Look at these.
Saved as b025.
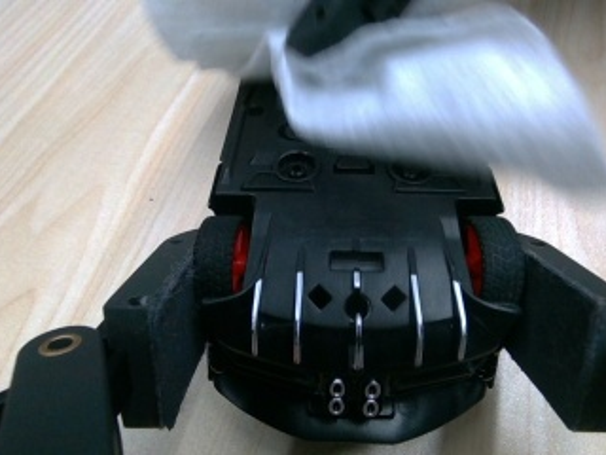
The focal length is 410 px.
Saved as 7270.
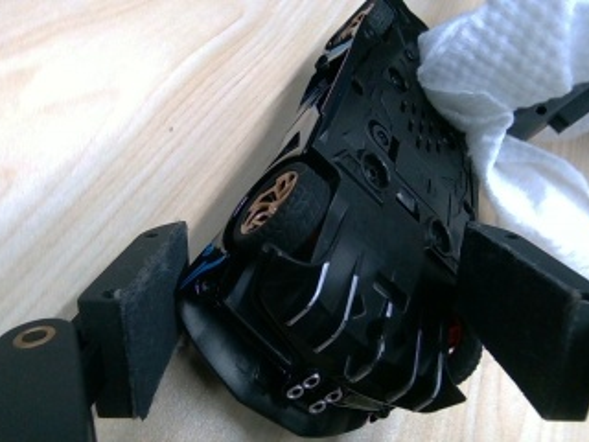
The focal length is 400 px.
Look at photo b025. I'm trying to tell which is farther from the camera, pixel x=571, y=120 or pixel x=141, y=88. Pixel x=141, y=88
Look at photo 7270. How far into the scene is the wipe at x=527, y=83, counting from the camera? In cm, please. 11.5cm
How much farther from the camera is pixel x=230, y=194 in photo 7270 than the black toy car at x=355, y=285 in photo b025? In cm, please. 5.8cm
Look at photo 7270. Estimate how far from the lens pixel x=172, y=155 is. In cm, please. 12.7cm
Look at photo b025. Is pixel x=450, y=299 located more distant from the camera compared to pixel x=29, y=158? No
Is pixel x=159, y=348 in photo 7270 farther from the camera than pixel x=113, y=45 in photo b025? No
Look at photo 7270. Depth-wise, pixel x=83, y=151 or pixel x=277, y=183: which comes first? Pixel x=277, y=183
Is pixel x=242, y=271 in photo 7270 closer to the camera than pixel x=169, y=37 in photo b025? Yes
